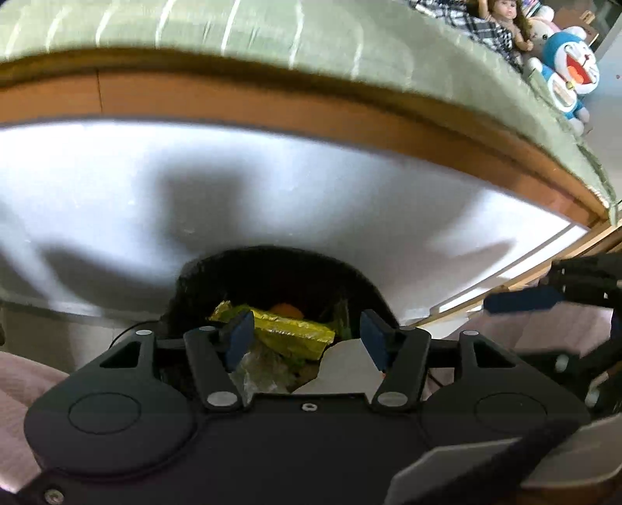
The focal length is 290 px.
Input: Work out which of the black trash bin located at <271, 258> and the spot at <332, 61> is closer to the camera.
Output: spot at <332, 61>
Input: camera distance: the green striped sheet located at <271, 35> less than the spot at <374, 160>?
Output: Yes
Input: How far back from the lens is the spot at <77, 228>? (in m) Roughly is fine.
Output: 0.25
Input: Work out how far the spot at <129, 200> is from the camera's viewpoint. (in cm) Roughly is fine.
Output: 24
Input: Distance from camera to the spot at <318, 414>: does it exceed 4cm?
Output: Yes
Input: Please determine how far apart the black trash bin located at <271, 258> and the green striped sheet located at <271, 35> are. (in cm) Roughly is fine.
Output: 26
